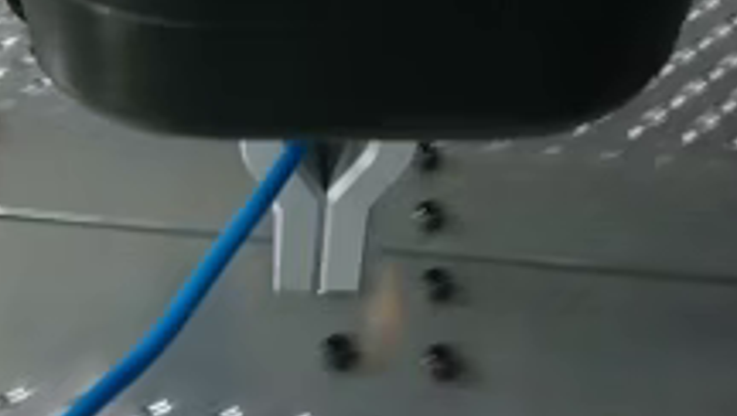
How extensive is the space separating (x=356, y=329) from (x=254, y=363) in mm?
34

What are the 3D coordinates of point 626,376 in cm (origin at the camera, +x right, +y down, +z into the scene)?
(7.5, 5.0, 31.8)

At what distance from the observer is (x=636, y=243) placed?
360mm

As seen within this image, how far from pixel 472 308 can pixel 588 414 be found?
46mm

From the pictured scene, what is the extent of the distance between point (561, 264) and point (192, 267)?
12.0cm

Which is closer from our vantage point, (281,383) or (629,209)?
(281,383)

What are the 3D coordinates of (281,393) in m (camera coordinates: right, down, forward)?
(-0.025, 0.053, 0.295)

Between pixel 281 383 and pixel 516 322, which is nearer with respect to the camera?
pixel 281 383

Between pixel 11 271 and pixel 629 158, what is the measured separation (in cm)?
22.2

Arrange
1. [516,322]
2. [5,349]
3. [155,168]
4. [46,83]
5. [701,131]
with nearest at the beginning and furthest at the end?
[5,349]
[516,322]
[155,168]
[46,83]
[701,131]

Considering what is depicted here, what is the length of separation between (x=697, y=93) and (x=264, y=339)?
0.214 meters

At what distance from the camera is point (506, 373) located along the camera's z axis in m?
0.312

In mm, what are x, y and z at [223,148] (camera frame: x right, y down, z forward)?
(-51, -21, 364)

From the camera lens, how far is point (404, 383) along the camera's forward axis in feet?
0.997

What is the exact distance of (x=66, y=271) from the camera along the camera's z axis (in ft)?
1.030

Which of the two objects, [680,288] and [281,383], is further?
[680,288]

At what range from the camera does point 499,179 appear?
1.222ft

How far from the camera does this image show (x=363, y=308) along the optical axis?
322 mm

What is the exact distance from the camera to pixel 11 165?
343 millimetres

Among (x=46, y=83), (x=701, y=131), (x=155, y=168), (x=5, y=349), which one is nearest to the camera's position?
(x=5, y=349)

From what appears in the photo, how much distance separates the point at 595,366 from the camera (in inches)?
12.58

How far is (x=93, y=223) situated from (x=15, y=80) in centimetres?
8.0

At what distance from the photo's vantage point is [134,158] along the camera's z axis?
0.354 m
